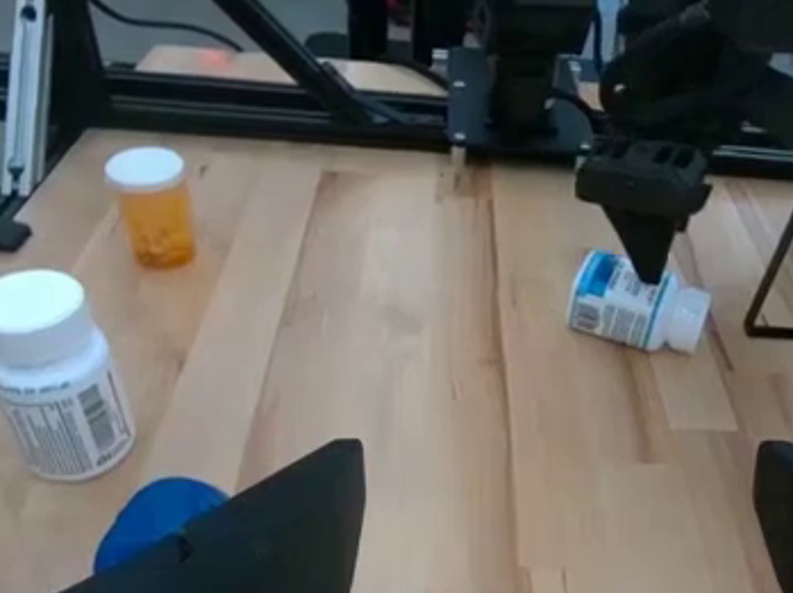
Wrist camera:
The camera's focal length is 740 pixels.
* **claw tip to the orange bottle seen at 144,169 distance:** 0.421 m
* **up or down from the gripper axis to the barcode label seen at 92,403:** down
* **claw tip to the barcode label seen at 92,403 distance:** 0.292 m
